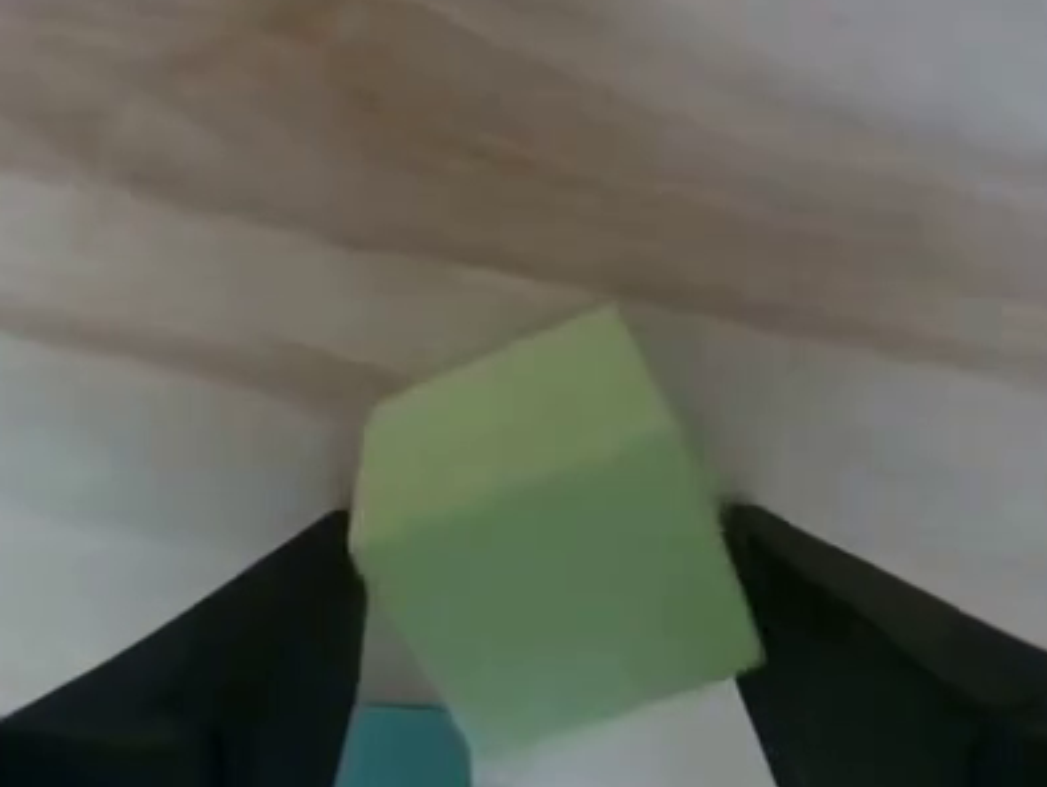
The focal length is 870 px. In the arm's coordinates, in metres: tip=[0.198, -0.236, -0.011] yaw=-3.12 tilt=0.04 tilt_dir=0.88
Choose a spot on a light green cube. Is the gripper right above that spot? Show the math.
Light green cube: at (559, 514)
Spot straight below the gripper: (545, 546)
Offset right in the picture: about -0.001 m
Offset up in the picture: about 0.019 m
Picture right, in the arm's axes = (cos(yaw), sin(yaw)) = (cos(-3.12), sin(-3.12)) = (-1.000, -0.022)
Picture up, in the arm's axes = (-sin(yaw), cos(yaw)) = (0.022, -1.000)
Move = offset right * picture right + offset up * picture up = -0.001 * (-1.000, -0.022) + 0.019 * (0.022, -1.000) = (0.001, -0.019) m
Target = tip + move = (0.198, -0.236) + (0.001, -0.019) = (0.199, -0.255) m
Distance to move = sqrt(0.001^2 + (-0.019)^2) = 0.019 m
Lined up (within 0.02 m)? 0.019 < 0.02, so yes
